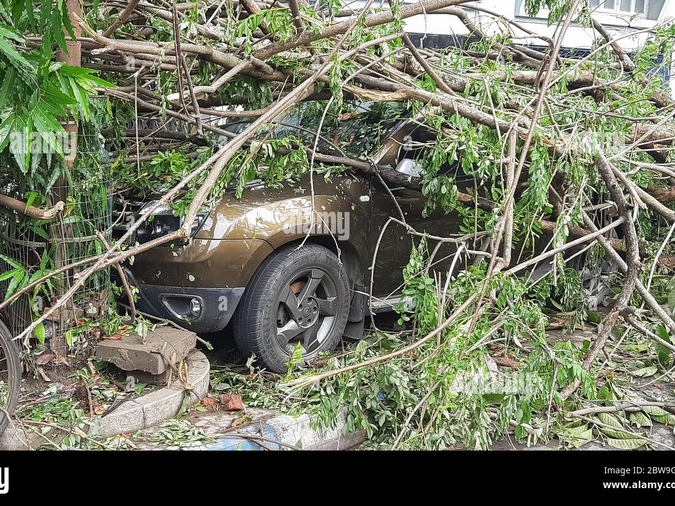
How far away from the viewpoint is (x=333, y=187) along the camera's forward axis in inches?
197

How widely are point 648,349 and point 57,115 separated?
177 inches

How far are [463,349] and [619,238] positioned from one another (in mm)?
2938

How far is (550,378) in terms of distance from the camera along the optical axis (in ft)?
13.2

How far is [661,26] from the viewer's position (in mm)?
6178

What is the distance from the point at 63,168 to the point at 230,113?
3.89 feet

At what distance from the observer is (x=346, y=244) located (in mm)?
5117

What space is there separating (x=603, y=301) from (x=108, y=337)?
184 inches

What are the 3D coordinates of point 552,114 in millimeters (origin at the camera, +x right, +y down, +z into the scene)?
(1399, -905, 4723)

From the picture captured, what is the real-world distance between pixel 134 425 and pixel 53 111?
1.79 m

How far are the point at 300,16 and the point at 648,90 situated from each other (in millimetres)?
3029

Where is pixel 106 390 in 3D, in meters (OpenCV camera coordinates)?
(-1.36, 0.81, 4.17)

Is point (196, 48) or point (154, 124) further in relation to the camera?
point (154, 124)

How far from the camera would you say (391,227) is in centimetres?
533

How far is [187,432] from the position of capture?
13.1ft

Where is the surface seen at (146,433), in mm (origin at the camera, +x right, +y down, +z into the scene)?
(-1058, 1000, 3939)

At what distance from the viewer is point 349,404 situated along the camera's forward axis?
396 cm

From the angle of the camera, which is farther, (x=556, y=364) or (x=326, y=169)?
(x=326, y=169)

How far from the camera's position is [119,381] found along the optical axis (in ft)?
14.1

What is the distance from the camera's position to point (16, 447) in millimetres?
3626
